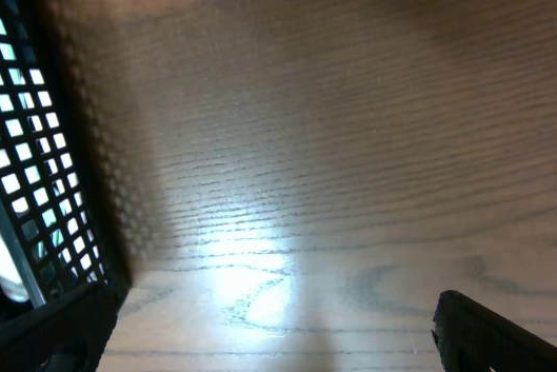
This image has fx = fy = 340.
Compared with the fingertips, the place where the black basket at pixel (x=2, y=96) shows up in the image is higher.
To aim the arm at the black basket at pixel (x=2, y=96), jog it 5.2 in left and 1.7 in up.
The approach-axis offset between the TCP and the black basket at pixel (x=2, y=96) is 3.7 in.
